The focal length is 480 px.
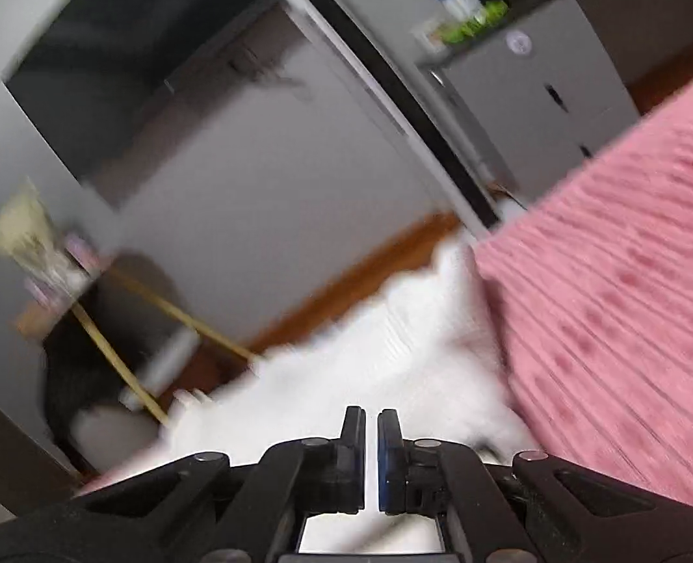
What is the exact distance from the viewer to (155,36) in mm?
1304

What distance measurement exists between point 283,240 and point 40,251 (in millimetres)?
869

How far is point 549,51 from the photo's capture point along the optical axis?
985 mm

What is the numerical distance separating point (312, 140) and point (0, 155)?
4.120 ft

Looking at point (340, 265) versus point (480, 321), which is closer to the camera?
point (480, 321)

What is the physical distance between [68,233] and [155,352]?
1.938ft

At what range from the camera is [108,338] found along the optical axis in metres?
1.780

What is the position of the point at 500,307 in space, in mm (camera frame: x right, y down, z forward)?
(79, 13, 240)

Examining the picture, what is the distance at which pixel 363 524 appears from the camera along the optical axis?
173 mm

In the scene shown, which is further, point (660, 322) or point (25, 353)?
point (25, 353)

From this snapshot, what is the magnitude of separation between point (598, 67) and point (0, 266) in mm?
2275

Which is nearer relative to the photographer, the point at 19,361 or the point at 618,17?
the point at 618,17

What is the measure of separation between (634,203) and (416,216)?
1469 mm

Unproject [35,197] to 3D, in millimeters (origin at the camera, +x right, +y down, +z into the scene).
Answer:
(-1077, -300, 1413)

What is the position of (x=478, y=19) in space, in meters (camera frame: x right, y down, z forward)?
(0.331, -0.679, 1.086)

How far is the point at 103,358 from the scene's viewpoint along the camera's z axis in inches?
65.02

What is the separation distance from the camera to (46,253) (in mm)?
1410

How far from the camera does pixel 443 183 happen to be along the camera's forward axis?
4.431 feet

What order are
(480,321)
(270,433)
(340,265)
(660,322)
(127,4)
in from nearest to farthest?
(660,322), (480,321), (270,433), (127,4), (340,265)

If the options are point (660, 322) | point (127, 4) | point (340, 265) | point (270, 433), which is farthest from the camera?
point (340, 265)

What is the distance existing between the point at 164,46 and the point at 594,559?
1.606 m

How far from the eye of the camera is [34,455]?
213.4 centimetres

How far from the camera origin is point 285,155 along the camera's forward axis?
1589mm
